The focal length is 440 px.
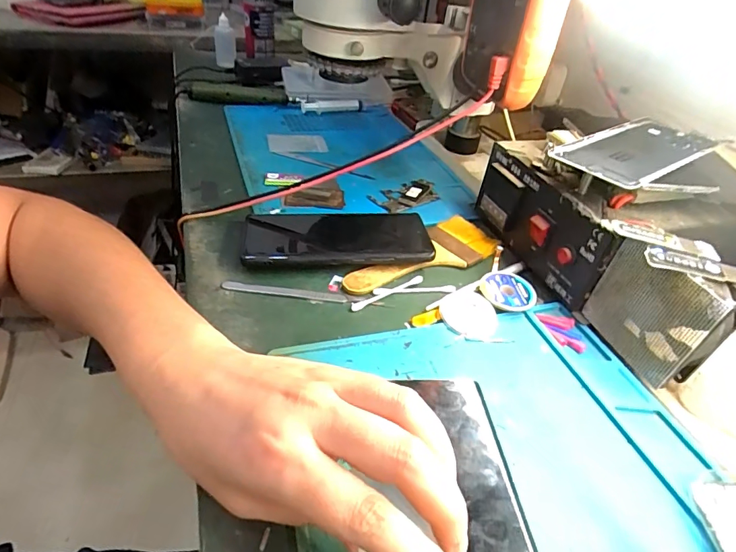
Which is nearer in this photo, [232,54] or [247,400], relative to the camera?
[247,400]

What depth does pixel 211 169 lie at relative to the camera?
493 millimetres

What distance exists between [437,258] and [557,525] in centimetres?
23.2

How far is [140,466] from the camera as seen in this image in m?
1.020

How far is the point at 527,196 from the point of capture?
39.7 centimetres

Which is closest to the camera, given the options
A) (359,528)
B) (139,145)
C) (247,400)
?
(359,528)

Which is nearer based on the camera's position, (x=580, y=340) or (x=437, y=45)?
(x=580, y=340)

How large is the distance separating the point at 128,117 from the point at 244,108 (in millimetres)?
554

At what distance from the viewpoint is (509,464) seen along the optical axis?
25.9 cm

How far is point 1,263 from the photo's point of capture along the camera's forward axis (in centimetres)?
29.5

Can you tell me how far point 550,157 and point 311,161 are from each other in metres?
0.286

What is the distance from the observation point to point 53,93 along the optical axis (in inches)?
40.10

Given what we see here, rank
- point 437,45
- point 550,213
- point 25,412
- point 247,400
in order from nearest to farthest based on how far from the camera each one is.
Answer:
point 247,400
point 550,213
point 437,45
point 25,412

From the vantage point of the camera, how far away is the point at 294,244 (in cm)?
41.0

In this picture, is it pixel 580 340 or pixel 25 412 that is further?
pixel 25 412

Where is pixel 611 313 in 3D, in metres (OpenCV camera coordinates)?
(0.185, 0.028, 0.335)

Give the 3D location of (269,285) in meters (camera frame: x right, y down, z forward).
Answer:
(-0.080, 0.007, 0.359)

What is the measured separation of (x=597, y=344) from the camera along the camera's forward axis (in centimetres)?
33.9

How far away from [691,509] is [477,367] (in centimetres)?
13.7

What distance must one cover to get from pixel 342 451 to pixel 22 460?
1.153m

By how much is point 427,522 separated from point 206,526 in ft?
0.366

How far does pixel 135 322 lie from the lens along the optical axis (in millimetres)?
242

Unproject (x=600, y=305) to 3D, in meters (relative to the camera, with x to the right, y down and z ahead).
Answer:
(0.180, 0.023, 0.342)
